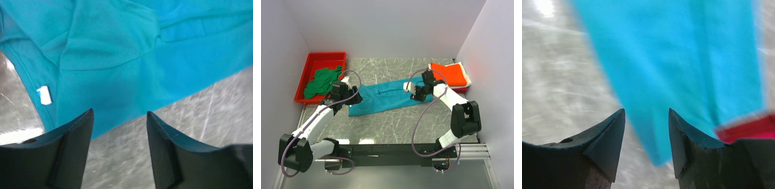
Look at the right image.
camera to the teal cloth located at x=680, y=59 distance pls
Use inches. Just the number. 8
camera to the surface at x=571, y=131 distance pls
Use inches. Just the number. 8
camera to the surface at x=648, y=34 distance pls
Use inches. Just the number. 8
